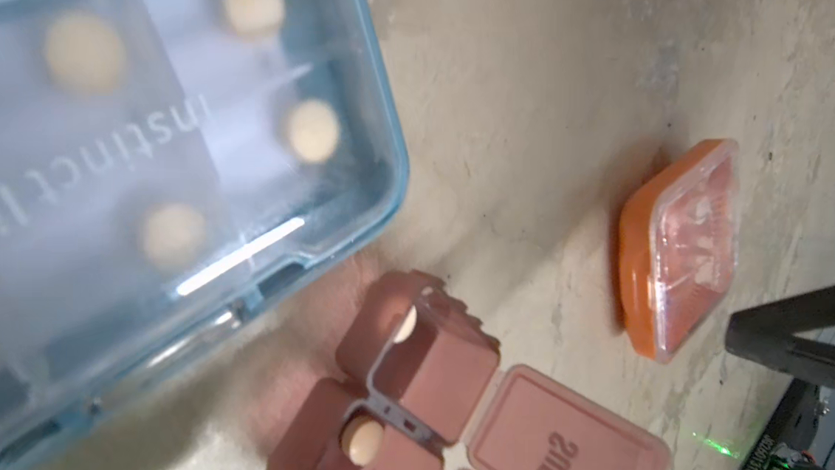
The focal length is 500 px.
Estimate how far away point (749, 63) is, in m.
0.238
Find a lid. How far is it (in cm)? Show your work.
Pixel: (680, 213)
Edges: (676, 350), (678, 160)
Span in the image = sqrt((678 - 676)**2 + (350 - 160)**2) = 190 px
Physical span ~ 6.9 cm
Depth = focal length * physical span / span in the image = 500 * 6.9 / 190 = 18.2 cm
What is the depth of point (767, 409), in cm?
36.0
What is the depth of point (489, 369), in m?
0.125
